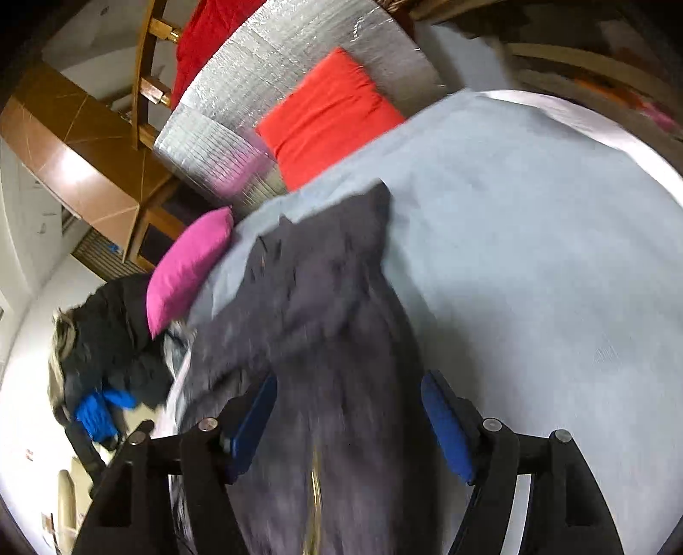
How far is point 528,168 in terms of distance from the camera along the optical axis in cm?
19.7

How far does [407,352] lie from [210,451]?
158 millimetres

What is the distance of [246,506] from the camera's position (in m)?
0.186

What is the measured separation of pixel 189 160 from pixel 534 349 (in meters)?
1.178

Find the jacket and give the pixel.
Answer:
[332,342]

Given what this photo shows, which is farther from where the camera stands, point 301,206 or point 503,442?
point 301,206

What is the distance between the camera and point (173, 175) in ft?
3.093

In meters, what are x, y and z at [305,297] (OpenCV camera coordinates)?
(-0.038, 0.021, 0.279)

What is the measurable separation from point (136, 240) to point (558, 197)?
1344mm

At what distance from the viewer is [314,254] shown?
33.7 cm

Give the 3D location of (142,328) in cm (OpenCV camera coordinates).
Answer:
(-67.0, 15.4, 69.1)

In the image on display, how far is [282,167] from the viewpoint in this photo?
746 millimetres

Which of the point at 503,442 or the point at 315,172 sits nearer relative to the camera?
the point at 503,442

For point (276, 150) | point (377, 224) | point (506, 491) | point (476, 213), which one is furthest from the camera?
point (276, 150)

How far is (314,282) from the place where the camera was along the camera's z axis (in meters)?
0.287

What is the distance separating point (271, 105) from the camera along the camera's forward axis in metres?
0.746

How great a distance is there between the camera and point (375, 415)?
0.514ft

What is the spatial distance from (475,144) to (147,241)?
1.215 metres
